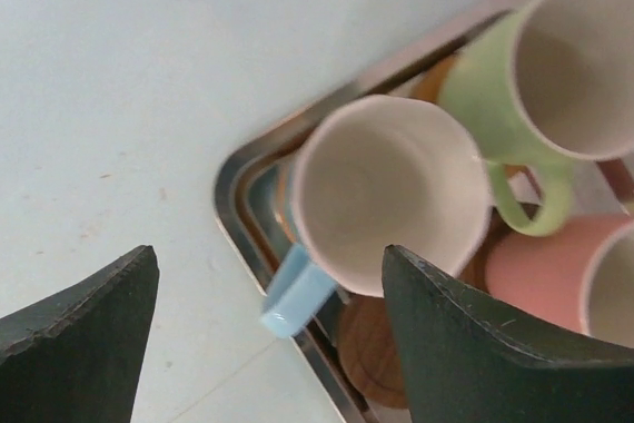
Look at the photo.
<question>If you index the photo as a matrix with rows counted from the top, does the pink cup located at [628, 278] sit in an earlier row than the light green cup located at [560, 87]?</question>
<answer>no</answer>
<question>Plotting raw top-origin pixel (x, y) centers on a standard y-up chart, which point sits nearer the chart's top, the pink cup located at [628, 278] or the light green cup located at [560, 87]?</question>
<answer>the pink cup</answer>
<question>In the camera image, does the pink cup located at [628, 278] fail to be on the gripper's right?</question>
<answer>no</answer>
